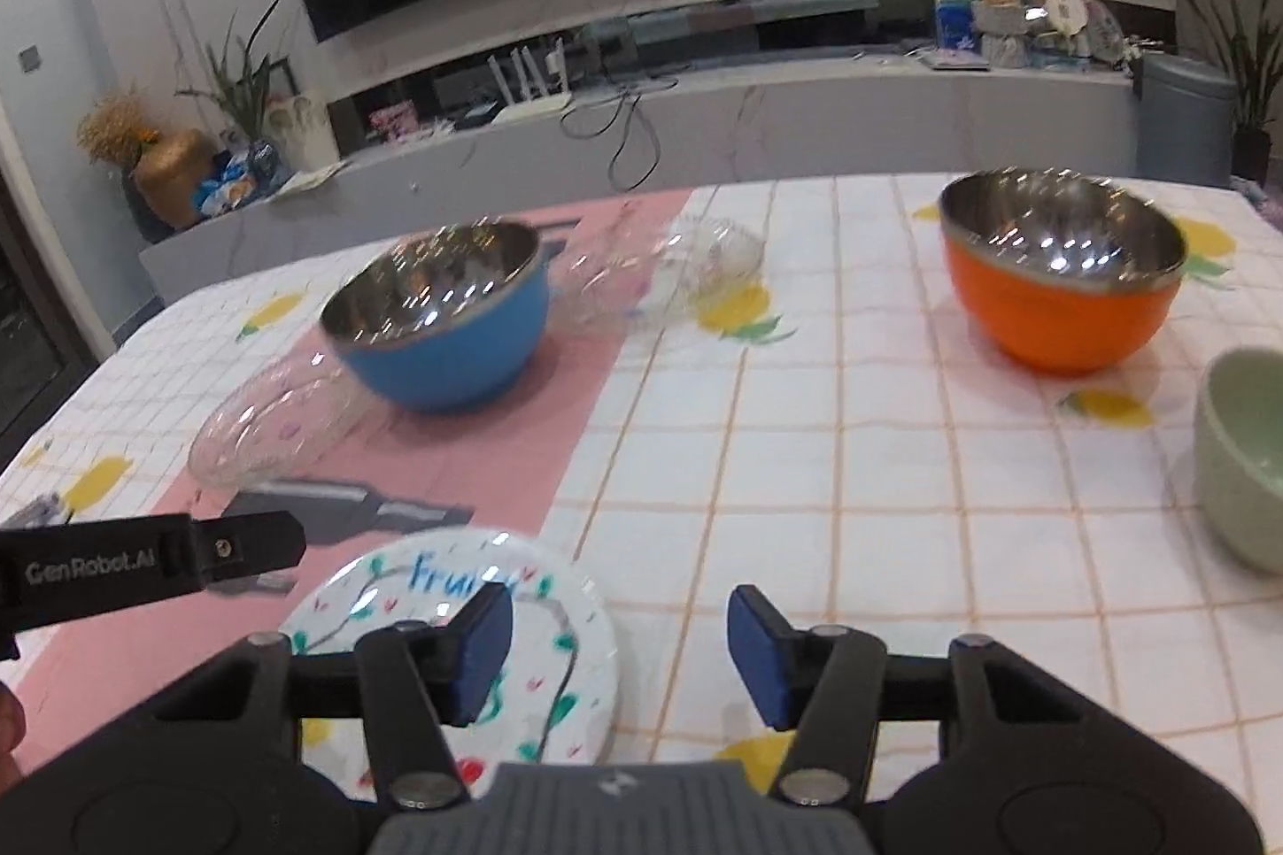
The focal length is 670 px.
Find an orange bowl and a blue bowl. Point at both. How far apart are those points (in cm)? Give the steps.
Orange bowl: at (1107, 281), depth ≈ 19.7 cm
Blue bowl: at (467, 277), depth ≈ 35.9 cm
Offset in the image plane ≈ 27.1 cm
Depth offset = 35.9 - 19.7 = 16.2 cm
Total distance = √(offset in the image plane² + depth offset²) = √(27.1² + 16.2²) = 31.6 cm
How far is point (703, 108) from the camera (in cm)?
132.0
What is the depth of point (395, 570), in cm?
25.2
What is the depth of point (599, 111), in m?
1.36
